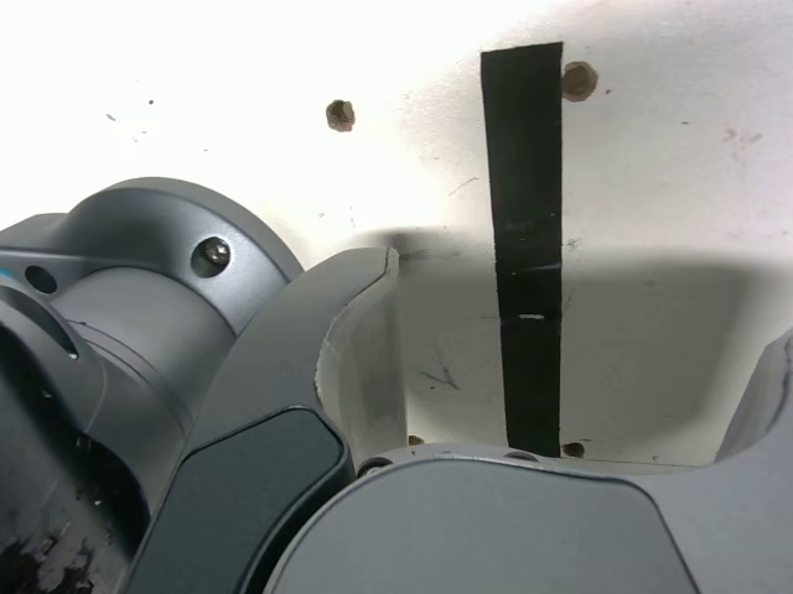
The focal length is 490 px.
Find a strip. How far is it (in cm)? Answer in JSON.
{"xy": [527, 248], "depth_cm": 14.7}
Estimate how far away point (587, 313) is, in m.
0.155
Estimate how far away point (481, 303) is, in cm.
16.1
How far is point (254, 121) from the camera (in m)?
0.144
